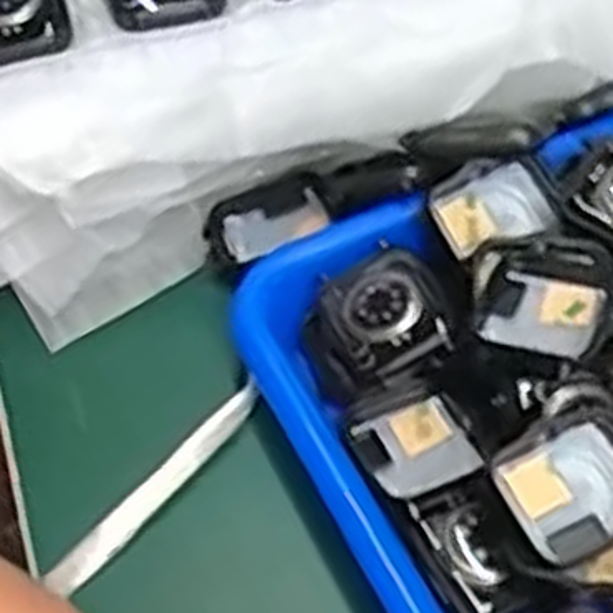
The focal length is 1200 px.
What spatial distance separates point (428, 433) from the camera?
14.74 inches

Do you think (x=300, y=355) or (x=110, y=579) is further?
(x=300, y=355)

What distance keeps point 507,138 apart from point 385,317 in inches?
2.90

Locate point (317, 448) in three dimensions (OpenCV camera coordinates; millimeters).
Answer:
(3, 43, 364)

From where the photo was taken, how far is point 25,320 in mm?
397

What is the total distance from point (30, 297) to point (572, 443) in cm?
17.8

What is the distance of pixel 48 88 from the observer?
0.38m

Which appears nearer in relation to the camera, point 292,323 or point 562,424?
point 562,424

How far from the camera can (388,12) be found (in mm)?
384

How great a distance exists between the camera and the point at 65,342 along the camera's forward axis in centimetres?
40.0

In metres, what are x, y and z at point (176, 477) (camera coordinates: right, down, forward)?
(-0.040, 0.053, 0.366)

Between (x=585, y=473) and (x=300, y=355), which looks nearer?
(x=585, y=473)

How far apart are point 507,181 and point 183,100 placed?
111mm

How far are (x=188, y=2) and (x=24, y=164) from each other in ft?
0.24

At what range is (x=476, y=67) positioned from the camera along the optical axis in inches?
14.91

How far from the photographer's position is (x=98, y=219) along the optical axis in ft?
1.27

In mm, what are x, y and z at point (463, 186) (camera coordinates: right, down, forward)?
(51, -39, 398)

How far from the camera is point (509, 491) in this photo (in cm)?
34.5

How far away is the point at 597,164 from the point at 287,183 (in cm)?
10.6

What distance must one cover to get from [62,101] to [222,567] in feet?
0.50

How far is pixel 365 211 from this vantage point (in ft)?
1.30
